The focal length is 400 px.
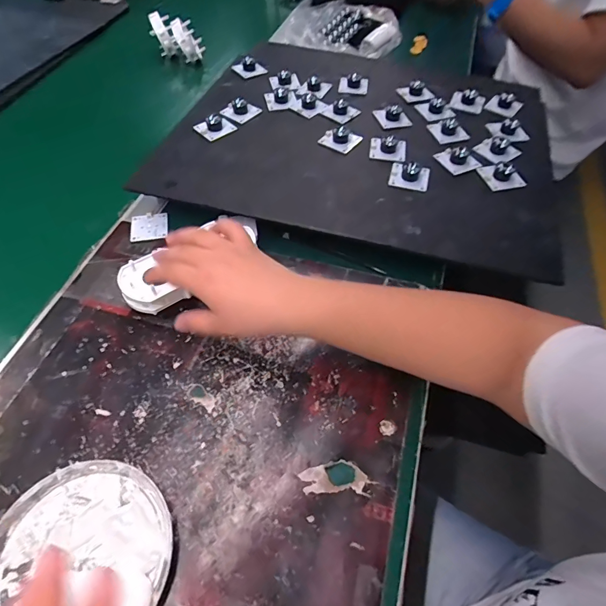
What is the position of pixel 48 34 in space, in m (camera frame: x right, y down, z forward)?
(-0.492, -0.519, 0.771)

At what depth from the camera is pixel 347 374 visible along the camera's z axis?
371 millimetres

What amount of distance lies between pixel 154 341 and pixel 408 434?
0.252 m

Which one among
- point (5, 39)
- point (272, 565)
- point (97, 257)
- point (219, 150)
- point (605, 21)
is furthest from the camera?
point (5, 39)

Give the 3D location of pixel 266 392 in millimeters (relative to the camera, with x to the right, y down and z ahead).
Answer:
(-33, 80, 359)

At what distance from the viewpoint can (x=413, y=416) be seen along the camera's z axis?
0.348 meters

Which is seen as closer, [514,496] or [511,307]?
[511,307]

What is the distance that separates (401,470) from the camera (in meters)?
0.324

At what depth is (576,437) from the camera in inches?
9.88

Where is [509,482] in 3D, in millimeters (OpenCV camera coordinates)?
(409, 355, 790)

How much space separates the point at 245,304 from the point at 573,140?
43.25 inches

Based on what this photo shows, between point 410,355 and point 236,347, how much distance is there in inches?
6.47

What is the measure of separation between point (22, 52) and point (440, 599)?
1.058 metres

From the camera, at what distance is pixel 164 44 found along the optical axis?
0.722 m

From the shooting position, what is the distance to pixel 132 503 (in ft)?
1.010

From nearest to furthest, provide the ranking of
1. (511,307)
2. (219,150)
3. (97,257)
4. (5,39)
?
1. (511,307)
2. (97,257)
3. (219,150)
4. (5,39)

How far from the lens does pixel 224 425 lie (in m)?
0.343

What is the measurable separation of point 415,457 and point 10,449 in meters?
0.336

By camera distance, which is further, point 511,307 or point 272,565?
point 511,307

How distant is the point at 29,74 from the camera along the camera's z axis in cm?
69.7

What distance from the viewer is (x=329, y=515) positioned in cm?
30.5

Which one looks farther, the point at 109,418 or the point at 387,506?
the point at 109,418

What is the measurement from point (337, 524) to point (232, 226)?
0.843ft
